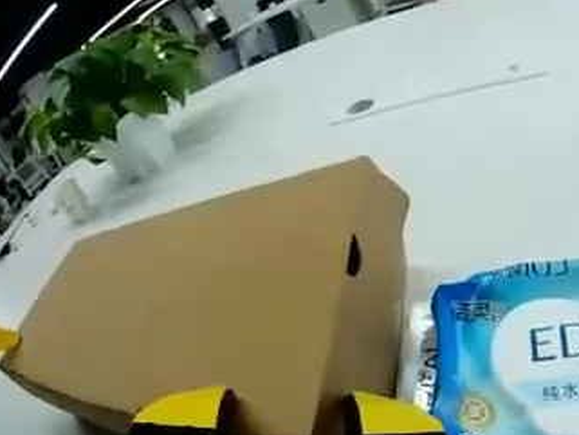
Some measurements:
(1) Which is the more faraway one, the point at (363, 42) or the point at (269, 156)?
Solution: The point at (363, 42), by depth.
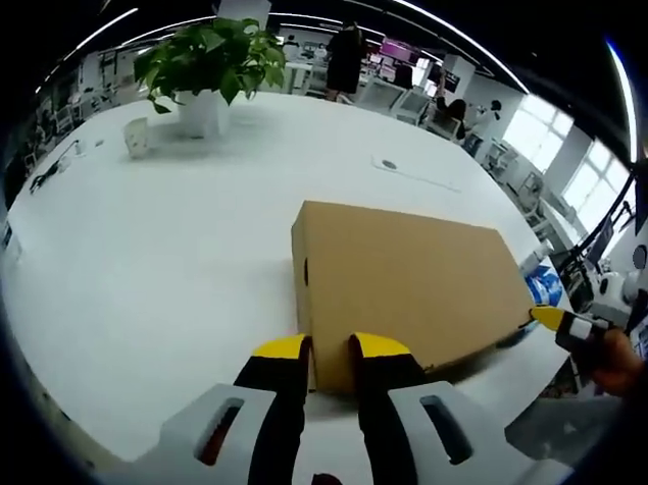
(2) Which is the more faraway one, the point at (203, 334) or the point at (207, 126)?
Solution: The point at (207, 126), by depth.
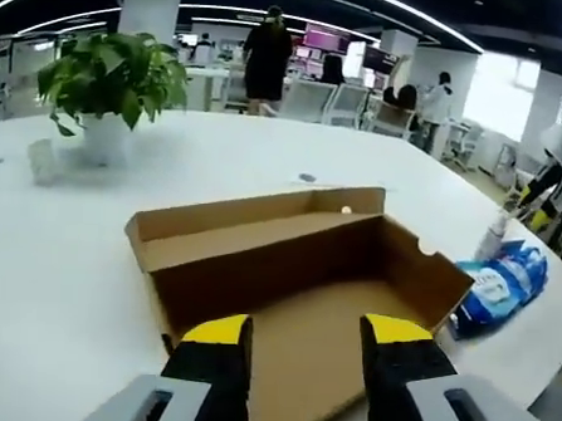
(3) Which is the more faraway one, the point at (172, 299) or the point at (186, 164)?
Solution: The point at (186, 164), by depth.
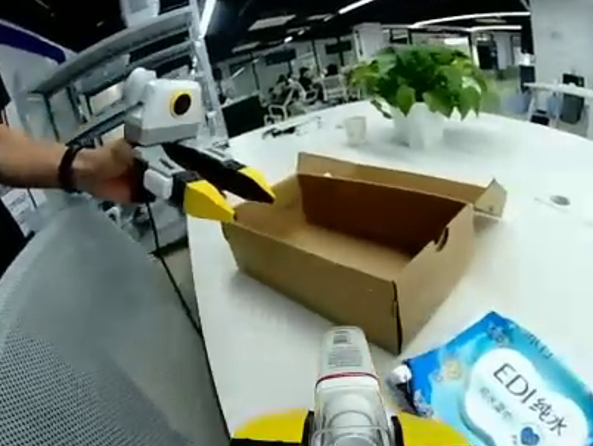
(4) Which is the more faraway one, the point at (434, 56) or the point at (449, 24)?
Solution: The point at (449, 24), by depth.
